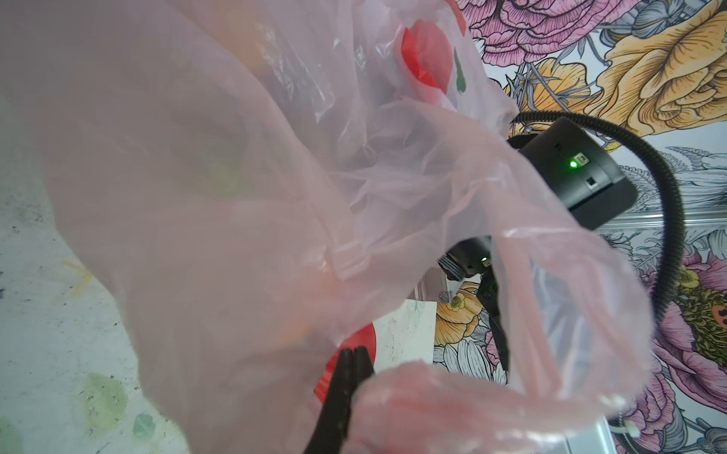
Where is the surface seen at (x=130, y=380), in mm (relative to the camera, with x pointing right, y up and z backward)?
(-178, -119, -202)

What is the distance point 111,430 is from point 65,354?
6.5cm

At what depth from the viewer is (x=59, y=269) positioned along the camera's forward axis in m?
0.17

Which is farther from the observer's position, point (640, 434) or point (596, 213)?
point (640, 434)

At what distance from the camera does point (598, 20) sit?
0.38 meters

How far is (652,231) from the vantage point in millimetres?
699

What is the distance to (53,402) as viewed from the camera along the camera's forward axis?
0.553ft

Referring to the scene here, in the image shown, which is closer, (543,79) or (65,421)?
(65,421)

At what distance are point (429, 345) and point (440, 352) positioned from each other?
12.2 cm

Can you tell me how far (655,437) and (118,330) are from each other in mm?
984

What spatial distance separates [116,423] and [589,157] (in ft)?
1.20

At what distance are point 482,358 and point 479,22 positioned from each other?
0.78 m

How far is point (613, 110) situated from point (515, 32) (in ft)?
0.85

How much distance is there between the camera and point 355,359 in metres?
0.08

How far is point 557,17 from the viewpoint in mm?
381

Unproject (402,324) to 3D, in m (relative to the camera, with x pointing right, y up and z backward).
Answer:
(0.110, -0.232, -0.607)

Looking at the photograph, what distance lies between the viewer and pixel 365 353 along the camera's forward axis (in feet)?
0.28

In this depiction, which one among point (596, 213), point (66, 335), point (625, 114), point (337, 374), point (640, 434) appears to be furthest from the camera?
point (640, 434)

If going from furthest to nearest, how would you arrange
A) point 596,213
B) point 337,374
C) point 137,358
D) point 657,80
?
point 657,80 > point 137,358 > point 596,213 > point 337,374

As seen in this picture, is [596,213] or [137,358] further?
[137,358]

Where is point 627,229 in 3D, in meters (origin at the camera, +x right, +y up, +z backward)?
(0.774, -0.025, -0.724)

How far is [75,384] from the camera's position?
17.7 cm

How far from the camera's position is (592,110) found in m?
0.49
